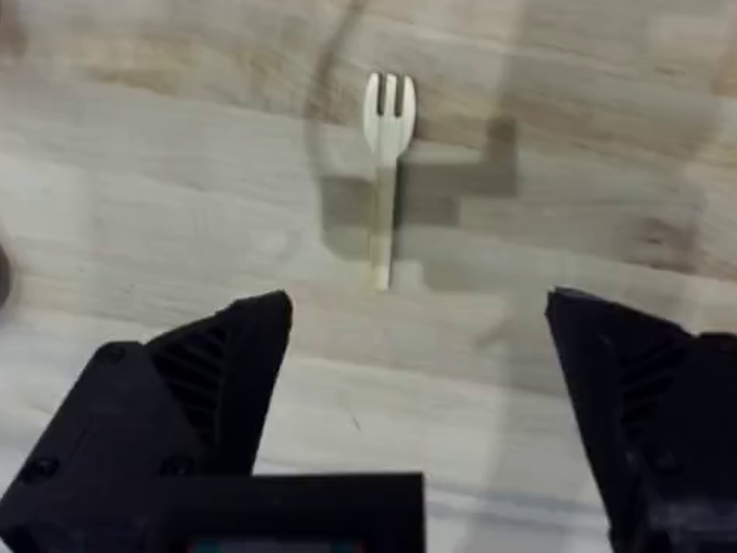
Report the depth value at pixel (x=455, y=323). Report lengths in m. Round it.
It's about 0.32 meters away.
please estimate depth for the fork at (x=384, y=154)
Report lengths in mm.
Approximately 279 millimeters.
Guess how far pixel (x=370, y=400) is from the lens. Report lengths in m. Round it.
0.35 meters or so.
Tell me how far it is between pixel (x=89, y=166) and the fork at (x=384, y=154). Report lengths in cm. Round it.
~16 centimeters
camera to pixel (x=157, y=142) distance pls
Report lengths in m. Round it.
The camera is 0.30 meters from pixel (x=157, y=142).
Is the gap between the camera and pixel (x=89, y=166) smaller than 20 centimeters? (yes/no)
No.
